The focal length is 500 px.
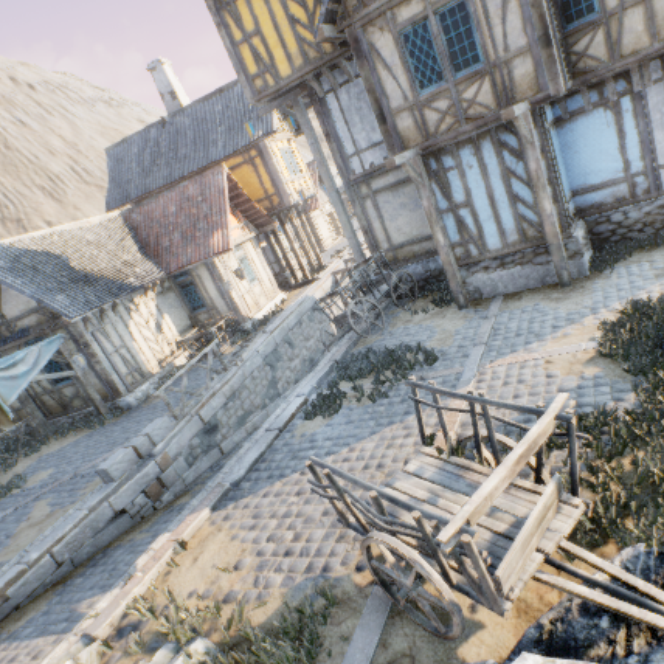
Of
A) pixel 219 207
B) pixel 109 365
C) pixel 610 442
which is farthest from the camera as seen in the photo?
pixel 219 207

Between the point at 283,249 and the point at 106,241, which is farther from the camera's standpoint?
the point at 283,249

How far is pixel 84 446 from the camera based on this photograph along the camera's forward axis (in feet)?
51.0

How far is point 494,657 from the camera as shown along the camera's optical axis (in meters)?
4.07

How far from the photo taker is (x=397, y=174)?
14836 millimetres

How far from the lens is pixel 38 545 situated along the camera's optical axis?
995cm

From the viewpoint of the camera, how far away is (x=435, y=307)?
13883 millimetres

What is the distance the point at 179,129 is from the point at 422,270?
16736 mm

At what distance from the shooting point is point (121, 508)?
36.4 feet

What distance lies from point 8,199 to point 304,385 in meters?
81.7

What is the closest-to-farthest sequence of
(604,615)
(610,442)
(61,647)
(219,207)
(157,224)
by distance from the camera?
1. (604,615)
2. (610,442)
3. (61,647)
4. (219,207)
5. (157,224)

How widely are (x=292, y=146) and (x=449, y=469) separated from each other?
78.7ft

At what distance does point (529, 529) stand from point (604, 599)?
0.72 metres

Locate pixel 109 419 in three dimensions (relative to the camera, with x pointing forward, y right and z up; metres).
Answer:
(17.00, -7.24, -2.95)

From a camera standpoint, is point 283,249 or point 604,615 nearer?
point 604,615

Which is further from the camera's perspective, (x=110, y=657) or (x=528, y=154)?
(x=528, y=154)

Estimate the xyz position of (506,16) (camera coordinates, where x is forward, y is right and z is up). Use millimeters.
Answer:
(9969, 3511, 6241)

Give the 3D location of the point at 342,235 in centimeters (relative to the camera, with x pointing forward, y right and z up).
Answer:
(4106, 102, 777)

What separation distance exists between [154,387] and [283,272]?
10.2 m

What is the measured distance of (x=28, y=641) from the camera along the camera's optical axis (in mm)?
7816

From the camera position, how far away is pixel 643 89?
34.8ft

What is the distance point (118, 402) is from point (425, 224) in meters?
11.8

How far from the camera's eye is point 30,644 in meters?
7.70
